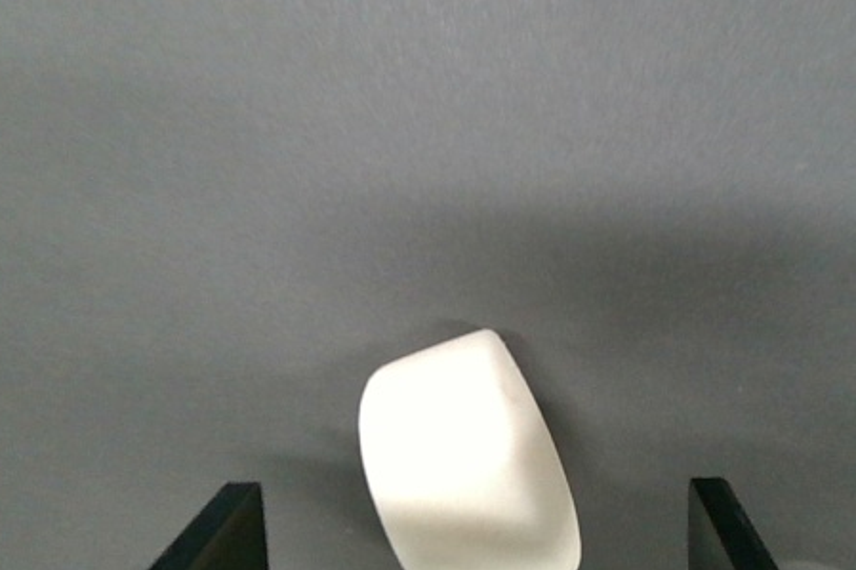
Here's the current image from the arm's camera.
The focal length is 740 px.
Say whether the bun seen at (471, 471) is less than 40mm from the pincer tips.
yes

